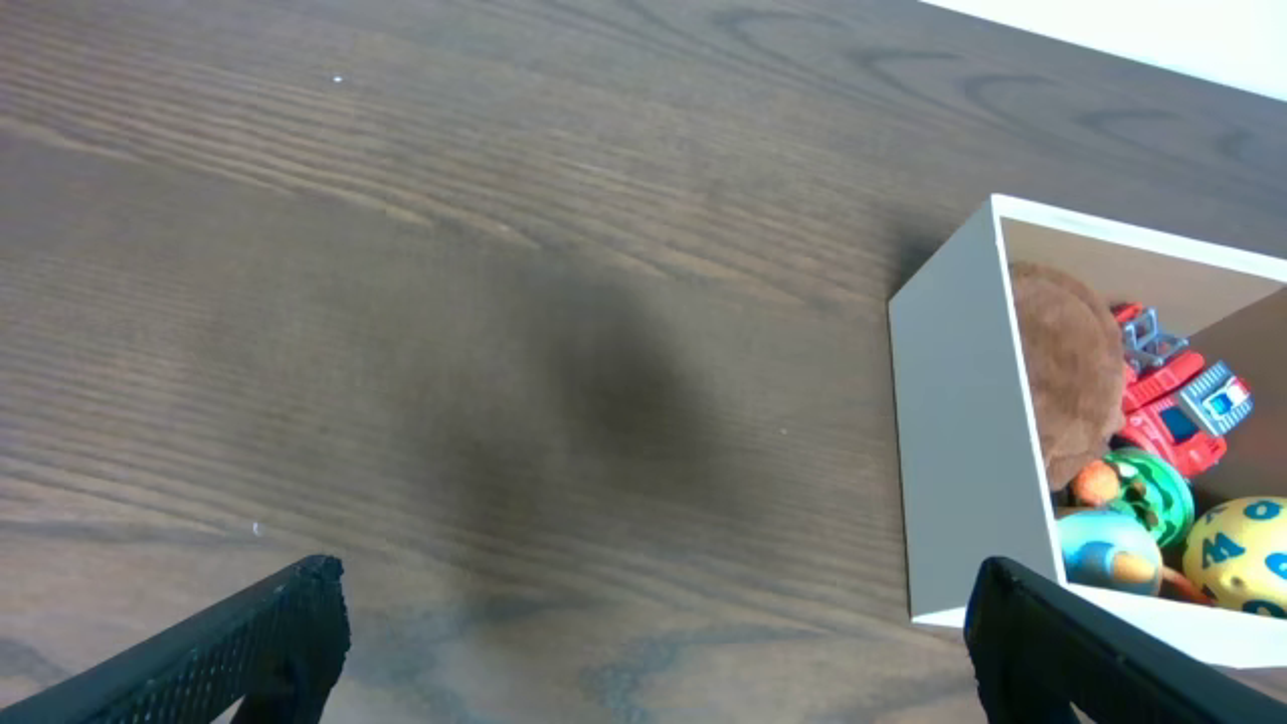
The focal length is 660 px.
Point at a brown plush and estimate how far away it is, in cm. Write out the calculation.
Position in the image: (1070, 332)
Opposite edges: (1058, 272), (1092, 460)
Span in pixels = sqrt((1092 - 1058)^2 + (460 - 272)^2) = 191 px
Real span: about 9.3 cm
Depth = focal length * real span / span in pixels = 660 * 9.3 / 191 = 32.1 cm
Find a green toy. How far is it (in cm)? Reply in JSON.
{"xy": [1155, 495], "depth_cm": 31.1}
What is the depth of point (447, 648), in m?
0.274
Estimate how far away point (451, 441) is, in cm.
31.3
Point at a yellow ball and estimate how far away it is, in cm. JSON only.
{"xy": [1235, 554], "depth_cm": 28.3}
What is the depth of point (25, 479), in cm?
27.2
